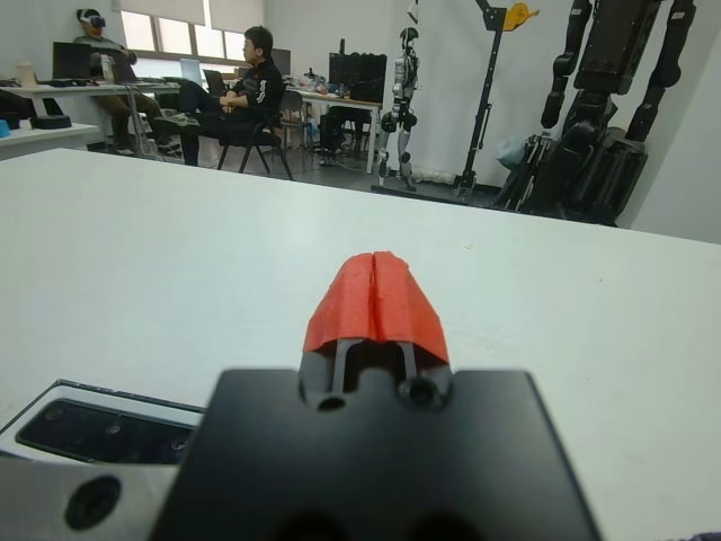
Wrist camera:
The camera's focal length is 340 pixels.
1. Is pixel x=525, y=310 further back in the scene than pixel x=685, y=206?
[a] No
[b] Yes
[a]
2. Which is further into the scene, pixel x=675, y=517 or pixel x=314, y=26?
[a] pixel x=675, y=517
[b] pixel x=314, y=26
[b]
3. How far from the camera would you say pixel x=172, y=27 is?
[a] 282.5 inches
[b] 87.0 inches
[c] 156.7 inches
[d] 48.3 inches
[c]
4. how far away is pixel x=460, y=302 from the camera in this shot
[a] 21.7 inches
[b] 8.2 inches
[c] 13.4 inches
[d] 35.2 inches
[c]
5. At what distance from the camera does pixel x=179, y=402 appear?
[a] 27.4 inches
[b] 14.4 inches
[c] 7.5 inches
[c]
